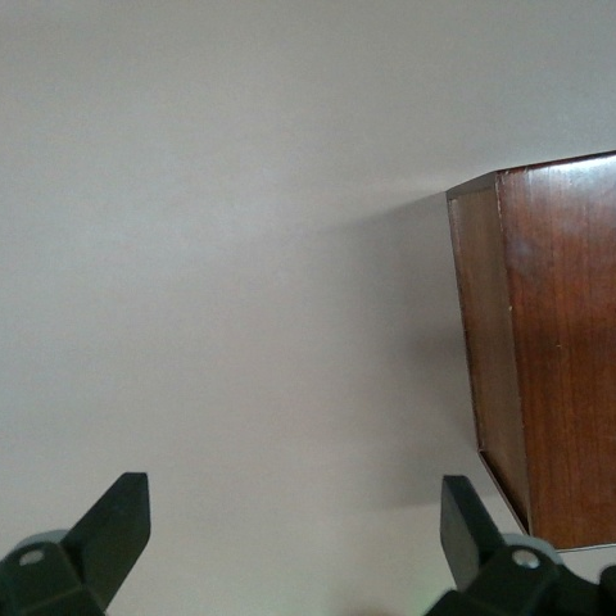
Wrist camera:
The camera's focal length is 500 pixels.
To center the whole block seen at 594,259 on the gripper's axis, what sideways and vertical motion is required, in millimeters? It's 230 millimeters right and 85 millimeters up.
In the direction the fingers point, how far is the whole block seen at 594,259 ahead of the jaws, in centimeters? That'd be 24.9 centimeters.
